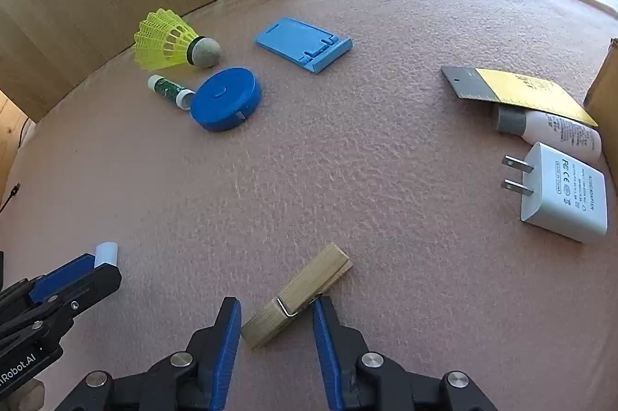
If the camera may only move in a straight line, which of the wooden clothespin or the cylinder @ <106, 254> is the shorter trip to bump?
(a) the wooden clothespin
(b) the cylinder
a
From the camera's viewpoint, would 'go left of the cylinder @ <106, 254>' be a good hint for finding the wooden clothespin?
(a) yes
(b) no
b
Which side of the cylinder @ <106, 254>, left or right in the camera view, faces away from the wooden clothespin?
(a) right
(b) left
b
